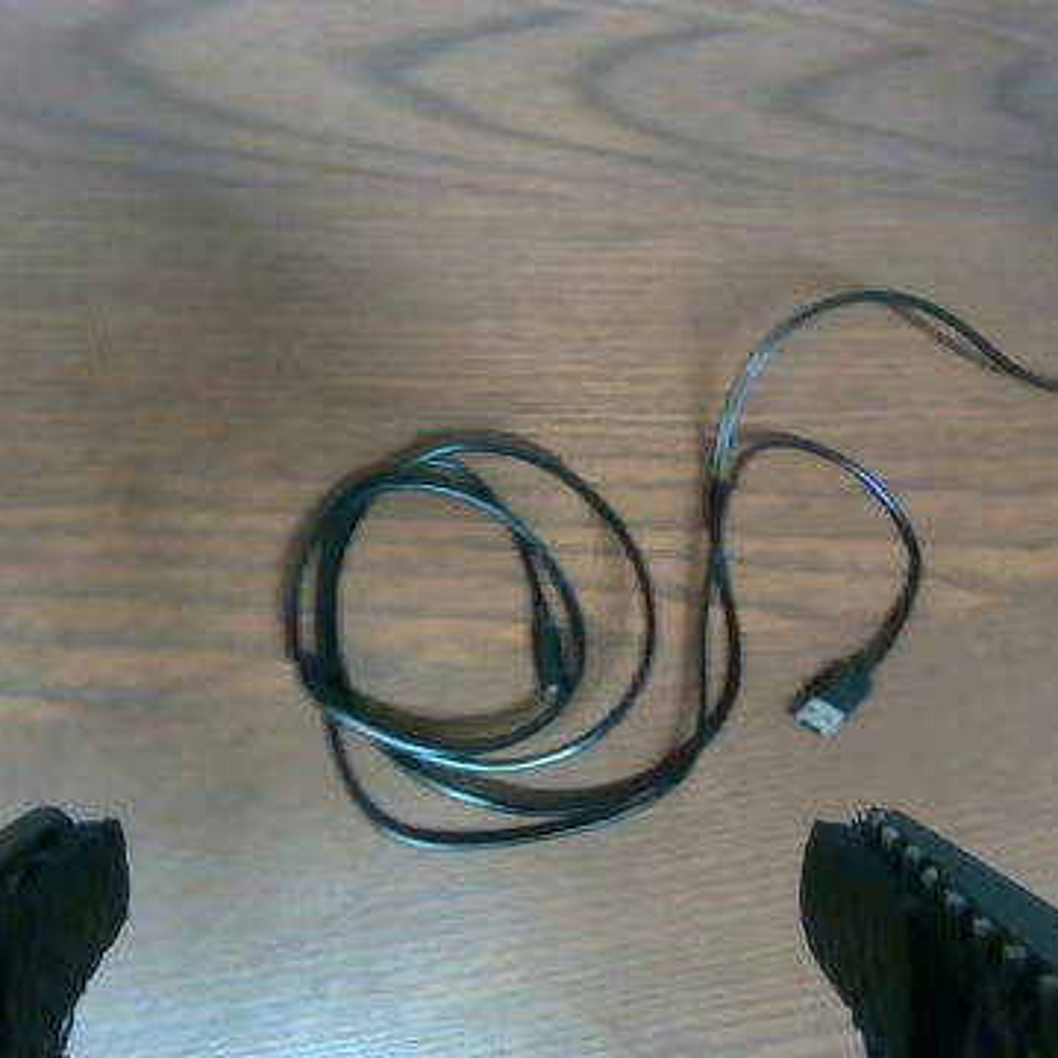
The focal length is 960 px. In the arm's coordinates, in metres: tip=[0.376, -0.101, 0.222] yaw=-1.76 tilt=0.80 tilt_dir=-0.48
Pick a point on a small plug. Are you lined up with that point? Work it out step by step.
Small plug: pixel (839, 686)
Spot straight below the gripper: (266, 838)
Gap right in the picture: about 0.212 m
Gap up in the picture: about 0.057 m
Picture right, in the arm's axes = (cos(yaw), sin(yaw)) = (cos(-1.76), sin(-1.76)) = (-0.188, -0.982)
Picture up, in the arm's axes = (-sin(yaw), cos(yaw)) = (0.982, -0.188)
Move = gap right * picture right + gap up * picture up = 0.212 * (-0.188, -0.982) + 0.057 * (0.982, -0.188) = (0.016, -0.219) m
Goal = tip + move = (0.376, -0.101) + (0.016, -0.219) = (0.392, -0.320) m
Distance to move = sqrt(0.016^2 + (-0.219)^2) = 0.220 m
Lined up (within 0.02 m)? 0.220 >= 0.02, so no
